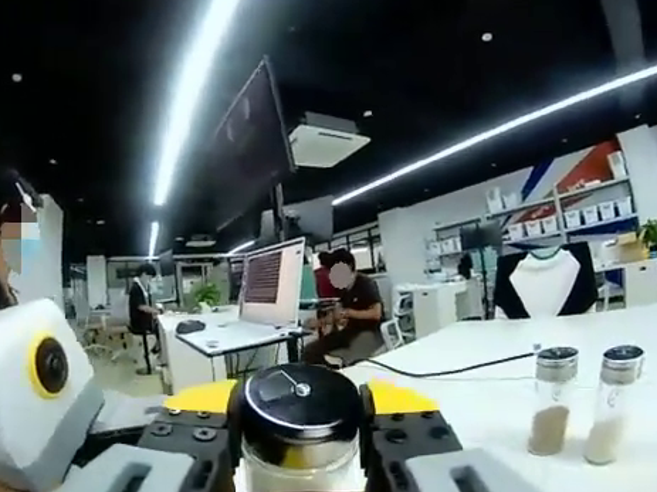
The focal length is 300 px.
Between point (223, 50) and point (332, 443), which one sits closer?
point (332, 443)

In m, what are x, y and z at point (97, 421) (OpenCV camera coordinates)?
(-0.113, 0.089, 0.096)

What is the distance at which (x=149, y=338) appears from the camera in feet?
11.427

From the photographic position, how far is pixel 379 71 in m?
2.423

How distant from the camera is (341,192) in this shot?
5.150m

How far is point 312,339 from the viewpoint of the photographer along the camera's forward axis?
2.275m

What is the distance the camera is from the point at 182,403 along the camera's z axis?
0.077 meters

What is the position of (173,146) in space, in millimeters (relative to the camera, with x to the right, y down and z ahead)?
(-1693, -1120, 2874)

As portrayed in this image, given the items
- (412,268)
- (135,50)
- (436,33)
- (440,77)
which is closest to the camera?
(135,50)

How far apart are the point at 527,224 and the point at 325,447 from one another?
18.042 ft

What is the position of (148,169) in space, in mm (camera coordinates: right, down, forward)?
(-2412, -1059, 3427)

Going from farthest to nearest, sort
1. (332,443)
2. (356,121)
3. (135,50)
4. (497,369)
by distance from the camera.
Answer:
(356,121), (135,50), (497,369), (332,443)

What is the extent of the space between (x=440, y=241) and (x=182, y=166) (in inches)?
182.74

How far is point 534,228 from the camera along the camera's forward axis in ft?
13.826

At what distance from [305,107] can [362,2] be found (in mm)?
1391

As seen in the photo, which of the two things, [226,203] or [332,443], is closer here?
[332,443]

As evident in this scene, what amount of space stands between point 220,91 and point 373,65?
142.1 centimetres

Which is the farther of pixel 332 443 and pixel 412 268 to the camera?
pixel 412 268

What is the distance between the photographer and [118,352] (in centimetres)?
368.6

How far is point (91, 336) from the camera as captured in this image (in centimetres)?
380.3

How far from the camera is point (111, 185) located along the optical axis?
3.555m

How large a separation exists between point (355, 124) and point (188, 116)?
1.879m

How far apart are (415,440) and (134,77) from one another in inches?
112.08
